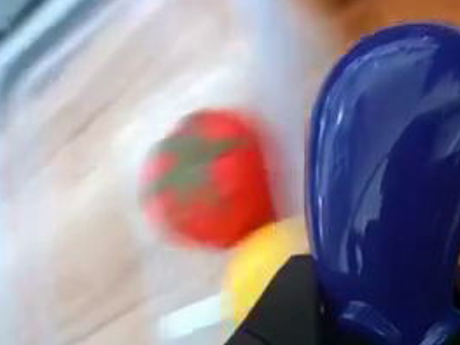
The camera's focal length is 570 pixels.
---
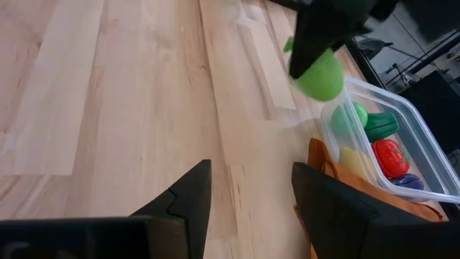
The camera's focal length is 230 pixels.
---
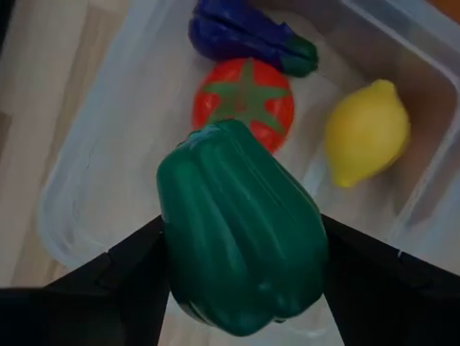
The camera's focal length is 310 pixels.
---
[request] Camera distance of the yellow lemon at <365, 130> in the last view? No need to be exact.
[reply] 17 cm
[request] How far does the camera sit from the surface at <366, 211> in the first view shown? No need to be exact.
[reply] 9 cm
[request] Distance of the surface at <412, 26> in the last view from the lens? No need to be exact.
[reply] 14 cm
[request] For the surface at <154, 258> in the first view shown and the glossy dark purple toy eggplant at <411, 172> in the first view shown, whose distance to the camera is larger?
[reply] the surface at <154, 258> in the first view shown
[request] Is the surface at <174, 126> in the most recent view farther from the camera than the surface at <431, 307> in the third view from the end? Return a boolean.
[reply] true
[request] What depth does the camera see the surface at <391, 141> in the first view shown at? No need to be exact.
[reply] 9 cm
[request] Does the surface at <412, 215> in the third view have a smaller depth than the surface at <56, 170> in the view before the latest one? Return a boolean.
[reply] true
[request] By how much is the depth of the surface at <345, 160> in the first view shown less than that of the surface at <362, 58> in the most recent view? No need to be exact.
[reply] 9 cm
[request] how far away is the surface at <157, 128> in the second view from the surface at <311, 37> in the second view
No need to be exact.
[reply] 17 cm
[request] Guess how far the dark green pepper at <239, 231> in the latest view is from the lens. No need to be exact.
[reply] 7 cm
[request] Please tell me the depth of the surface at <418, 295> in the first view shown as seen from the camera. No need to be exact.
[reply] 9 cm
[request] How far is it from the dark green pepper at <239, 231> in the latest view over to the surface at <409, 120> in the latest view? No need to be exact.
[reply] 15 cm
